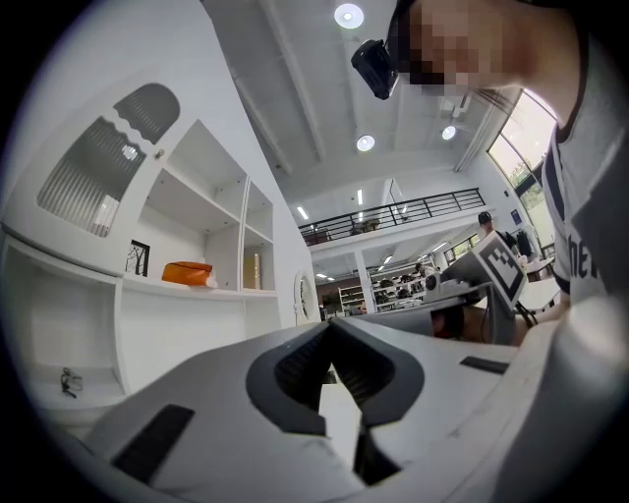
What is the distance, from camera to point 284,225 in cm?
169.6

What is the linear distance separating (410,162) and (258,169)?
4.840 m

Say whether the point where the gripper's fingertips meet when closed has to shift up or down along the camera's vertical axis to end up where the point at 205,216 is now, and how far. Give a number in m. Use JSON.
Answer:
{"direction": "up", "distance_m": 0.193}

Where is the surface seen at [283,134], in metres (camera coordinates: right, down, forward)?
(-0.964, -3.001, 3.171)

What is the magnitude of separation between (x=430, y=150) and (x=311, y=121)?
161.00 inches

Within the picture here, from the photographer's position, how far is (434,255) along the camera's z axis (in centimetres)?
508.1

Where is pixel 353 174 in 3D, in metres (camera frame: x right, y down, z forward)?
(0.978, -2.324, 4.162)

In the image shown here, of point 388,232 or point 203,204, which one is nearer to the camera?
point 203,204

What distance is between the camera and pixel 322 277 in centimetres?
535.1

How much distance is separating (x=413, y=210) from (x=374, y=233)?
5.197ft

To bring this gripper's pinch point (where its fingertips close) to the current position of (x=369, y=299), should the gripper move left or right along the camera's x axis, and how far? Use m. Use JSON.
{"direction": "right", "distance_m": 1.261}

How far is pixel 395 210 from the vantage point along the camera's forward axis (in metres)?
4.088

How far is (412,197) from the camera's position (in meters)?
4.219

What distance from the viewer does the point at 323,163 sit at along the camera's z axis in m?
4.072

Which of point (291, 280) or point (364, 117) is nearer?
point (291, 280)

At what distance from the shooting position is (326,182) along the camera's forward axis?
4.269 meters

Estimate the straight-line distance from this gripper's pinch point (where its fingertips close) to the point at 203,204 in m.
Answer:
0.594

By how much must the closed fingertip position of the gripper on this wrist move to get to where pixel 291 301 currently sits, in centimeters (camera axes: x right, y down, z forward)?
(-30.5, 45.4, 131.6)

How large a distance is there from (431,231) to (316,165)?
3.795m

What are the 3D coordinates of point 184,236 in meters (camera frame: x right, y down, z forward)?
(-0.604, -0.064, 0.516)

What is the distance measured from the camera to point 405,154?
13.086ft

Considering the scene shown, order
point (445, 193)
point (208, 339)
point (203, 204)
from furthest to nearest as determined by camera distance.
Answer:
point (445, 193) > point (208, 339) > point (203, 204)

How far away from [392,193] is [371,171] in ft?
3.738

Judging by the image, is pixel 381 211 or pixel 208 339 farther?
pixel 381 211

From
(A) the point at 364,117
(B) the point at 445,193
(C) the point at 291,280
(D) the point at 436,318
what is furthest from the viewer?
(B) the point at 445,193

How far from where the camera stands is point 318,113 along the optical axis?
9.272 feet

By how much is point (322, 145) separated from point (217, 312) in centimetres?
443.6
